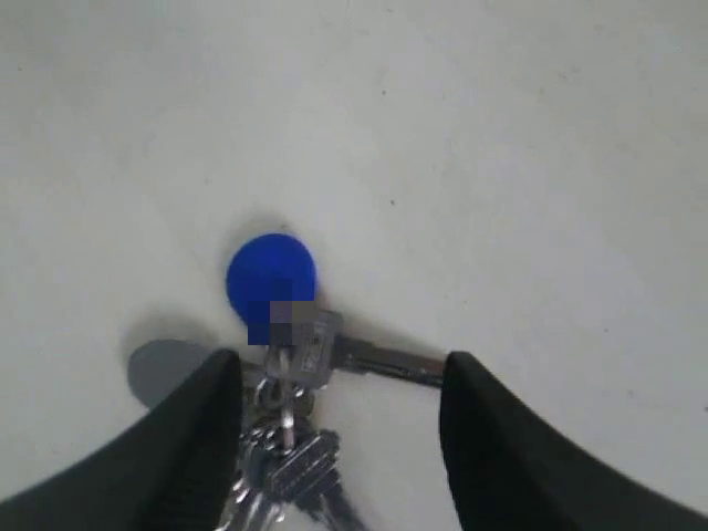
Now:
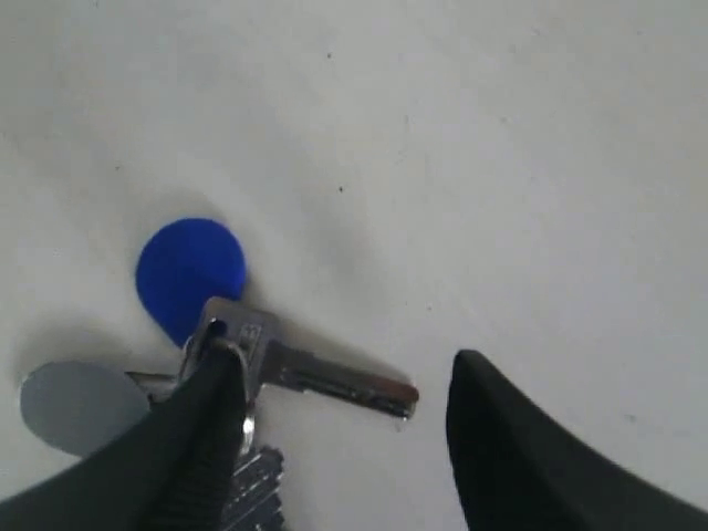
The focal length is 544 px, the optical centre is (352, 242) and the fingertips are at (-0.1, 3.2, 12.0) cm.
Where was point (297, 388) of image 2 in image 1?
[360, 372]
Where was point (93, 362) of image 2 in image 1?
[187, 340]
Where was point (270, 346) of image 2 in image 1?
[336, 339]
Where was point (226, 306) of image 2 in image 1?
[298, 309]
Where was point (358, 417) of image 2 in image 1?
[411, 393]
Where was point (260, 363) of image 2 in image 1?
[329, 353]
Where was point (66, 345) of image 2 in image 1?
[166, 327]
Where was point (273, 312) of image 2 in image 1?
[339, 310]
